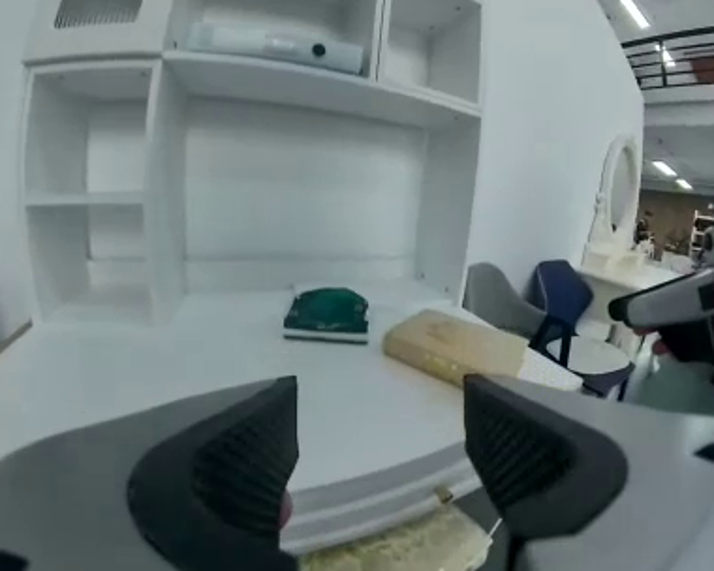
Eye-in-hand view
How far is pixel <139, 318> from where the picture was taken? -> 53.8 centimetres.
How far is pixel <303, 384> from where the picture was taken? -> 42.8 centimetres.
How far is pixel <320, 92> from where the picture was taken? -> 55.1 centimetres.
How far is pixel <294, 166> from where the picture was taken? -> 72.3 centimetres.
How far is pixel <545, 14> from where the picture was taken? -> 77.3 centimetres.
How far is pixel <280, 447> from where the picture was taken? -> 9.1 centimetres.
